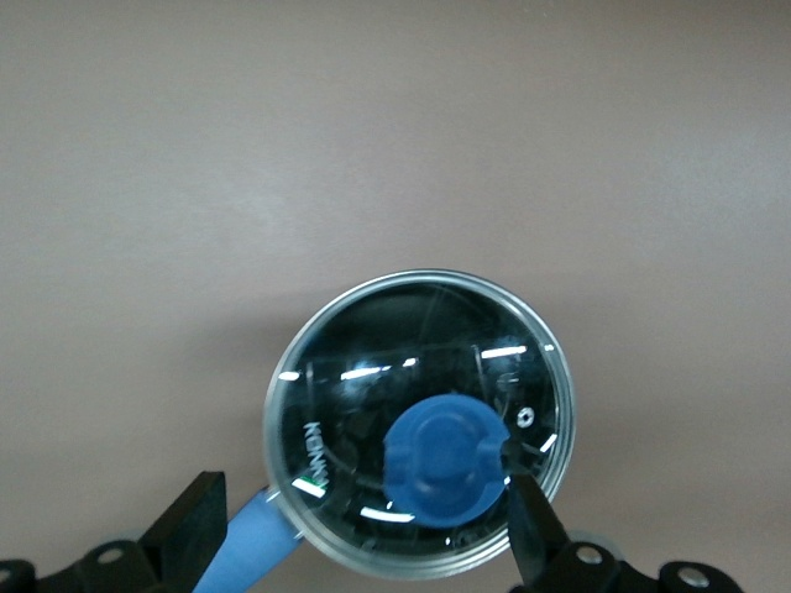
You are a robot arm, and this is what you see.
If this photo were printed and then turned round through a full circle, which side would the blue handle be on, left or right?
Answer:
Left.
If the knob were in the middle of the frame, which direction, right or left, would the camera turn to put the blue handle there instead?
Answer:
Left.
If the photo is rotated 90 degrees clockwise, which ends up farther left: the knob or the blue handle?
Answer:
The blue handle.
